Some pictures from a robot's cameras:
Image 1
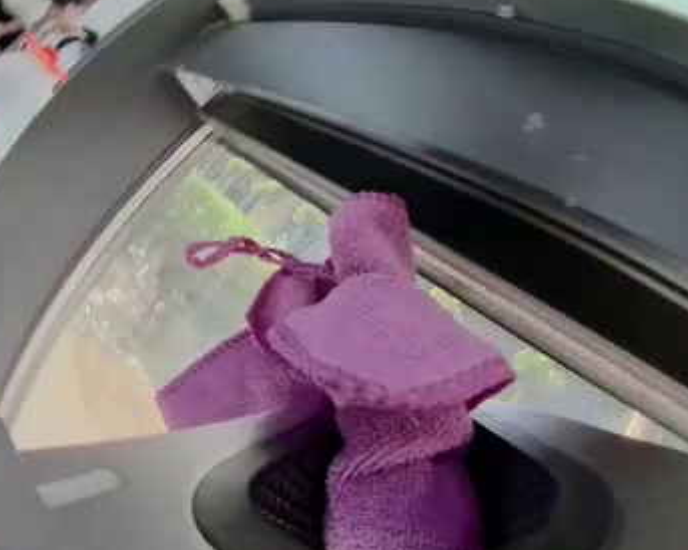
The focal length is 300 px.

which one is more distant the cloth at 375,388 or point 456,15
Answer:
Point 456,15
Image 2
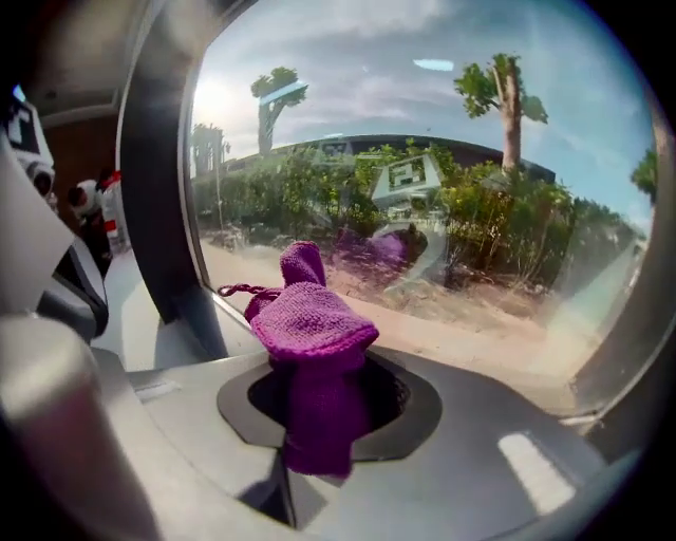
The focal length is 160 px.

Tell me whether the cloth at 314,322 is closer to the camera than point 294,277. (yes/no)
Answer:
Yes
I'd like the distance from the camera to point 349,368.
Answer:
Approximately 6.5 centimetres
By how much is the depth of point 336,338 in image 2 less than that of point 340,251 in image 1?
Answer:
3.5 centimetres
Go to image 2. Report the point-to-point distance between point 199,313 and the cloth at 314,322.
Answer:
Approximately 30.5 centimetres
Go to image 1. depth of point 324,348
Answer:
Approximately 7.5 centimetres
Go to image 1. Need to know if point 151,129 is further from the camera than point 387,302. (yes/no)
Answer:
Yes
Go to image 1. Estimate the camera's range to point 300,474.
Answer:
Approximately 7.4 centimetres
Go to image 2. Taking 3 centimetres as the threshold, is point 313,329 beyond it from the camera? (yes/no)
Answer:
Yes
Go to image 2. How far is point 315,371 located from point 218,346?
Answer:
Approximately 20.5 centimetres
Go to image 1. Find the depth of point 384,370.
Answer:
Approximately 6.7 centimetres
